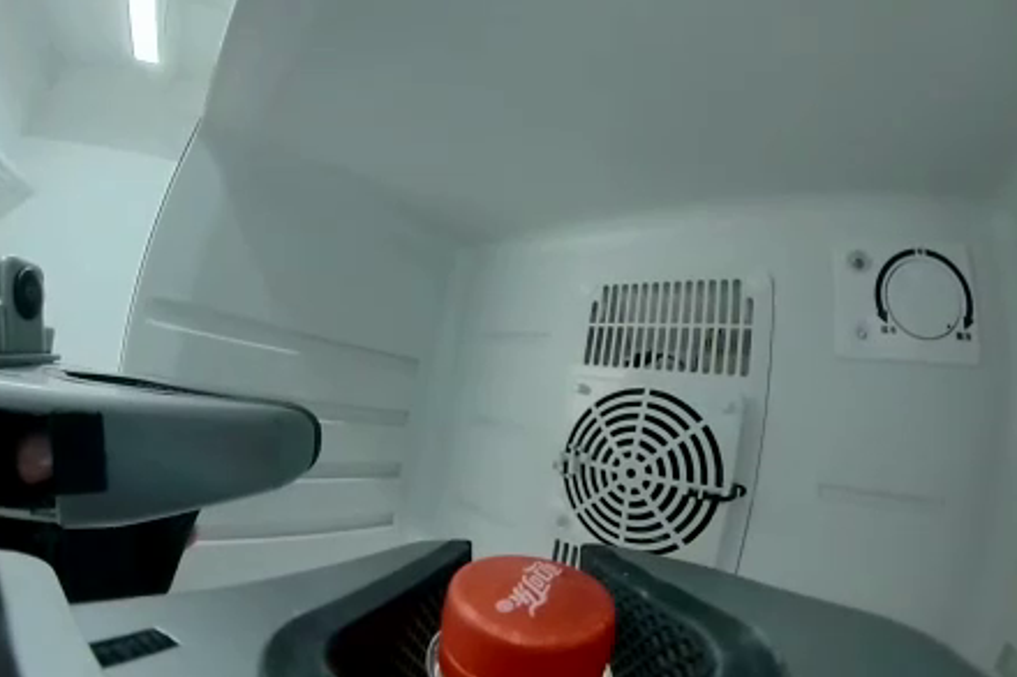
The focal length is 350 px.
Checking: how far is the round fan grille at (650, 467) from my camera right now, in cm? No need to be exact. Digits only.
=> 16
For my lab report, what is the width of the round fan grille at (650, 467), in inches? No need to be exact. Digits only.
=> 3
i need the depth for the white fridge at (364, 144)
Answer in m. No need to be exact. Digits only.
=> 0.15
